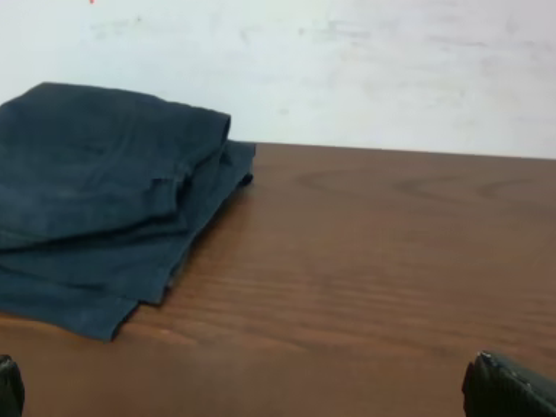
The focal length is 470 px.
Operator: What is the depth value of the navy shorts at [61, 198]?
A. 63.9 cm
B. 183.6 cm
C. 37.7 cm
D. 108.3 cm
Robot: C
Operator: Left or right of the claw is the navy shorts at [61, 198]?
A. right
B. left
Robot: B
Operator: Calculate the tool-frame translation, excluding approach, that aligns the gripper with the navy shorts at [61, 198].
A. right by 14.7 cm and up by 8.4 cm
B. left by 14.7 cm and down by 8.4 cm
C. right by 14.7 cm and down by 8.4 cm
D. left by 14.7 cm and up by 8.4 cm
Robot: B
